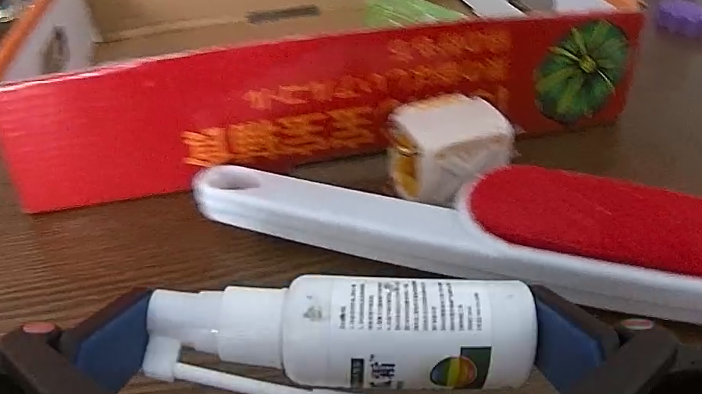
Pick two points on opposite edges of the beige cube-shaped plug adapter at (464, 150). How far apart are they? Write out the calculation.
Real size ≈ 5.4 cm
Endpoints: (387, 150), (514, 150)
Apparent size = 514 − 387 = 127 px
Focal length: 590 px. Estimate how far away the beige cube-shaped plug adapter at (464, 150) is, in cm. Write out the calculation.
Depth = focal length × real size / apparent size = 590 × 5.4 / 127 = 25.1 cm
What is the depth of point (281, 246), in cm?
23.9
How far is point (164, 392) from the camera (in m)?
0.177
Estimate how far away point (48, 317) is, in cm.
20.3
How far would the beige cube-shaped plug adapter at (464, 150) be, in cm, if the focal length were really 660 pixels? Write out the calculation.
Depth = focal length × real size / apparent size = 660 × 5.4 / 127 = 28.1 cm
